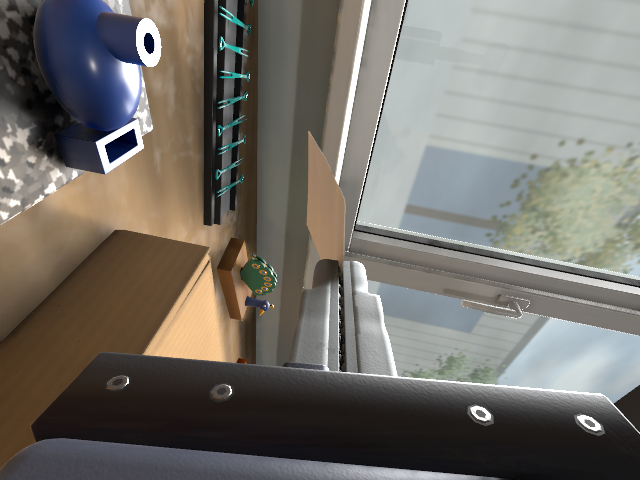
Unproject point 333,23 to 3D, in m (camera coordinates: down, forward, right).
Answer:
(-0.291, 0.457, 0.018)

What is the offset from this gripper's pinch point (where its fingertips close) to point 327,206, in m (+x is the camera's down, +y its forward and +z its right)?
(-0.038, 0.037, -0.005)

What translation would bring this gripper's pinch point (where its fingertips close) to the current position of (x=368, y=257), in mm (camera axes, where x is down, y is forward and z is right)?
(22, 626, 103)

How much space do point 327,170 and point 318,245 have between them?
0.218 feet

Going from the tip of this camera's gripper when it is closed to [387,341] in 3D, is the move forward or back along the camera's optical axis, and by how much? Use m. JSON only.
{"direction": "back", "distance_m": 0.058}

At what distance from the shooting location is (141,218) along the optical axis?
0.28 m

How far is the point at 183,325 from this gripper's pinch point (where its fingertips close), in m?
0.13

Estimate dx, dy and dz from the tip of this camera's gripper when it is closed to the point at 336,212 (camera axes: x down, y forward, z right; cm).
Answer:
(-3.3, 1.7, 0.0)

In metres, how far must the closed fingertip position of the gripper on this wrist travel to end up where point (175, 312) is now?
0.11

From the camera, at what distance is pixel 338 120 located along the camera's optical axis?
0.47 metres

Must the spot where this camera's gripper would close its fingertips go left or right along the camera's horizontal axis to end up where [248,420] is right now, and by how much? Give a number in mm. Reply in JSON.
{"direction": "left", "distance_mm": 22}

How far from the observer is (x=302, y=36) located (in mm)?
473

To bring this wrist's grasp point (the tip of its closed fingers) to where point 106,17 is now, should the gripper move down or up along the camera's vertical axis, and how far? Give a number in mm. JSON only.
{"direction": "up", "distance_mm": 112}

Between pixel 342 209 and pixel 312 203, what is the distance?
0.07 meters

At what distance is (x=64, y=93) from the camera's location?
150mm

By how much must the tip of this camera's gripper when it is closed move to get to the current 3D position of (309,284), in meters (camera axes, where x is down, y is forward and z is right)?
(0.071, 0.520, -0.030)

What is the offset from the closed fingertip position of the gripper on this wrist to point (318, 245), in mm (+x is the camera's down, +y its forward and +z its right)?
(-15, 76, -10)

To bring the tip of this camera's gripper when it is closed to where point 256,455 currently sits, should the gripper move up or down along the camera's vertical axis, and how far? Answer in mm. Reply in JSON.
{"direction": "down", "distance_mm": 18}

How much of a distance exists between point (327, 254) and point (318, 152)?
6.2 centimetres

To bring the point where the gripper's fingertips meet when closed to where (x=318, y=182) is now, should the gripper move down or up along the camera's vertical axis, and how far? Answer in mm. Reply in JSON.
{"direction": "up", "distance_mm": 54}
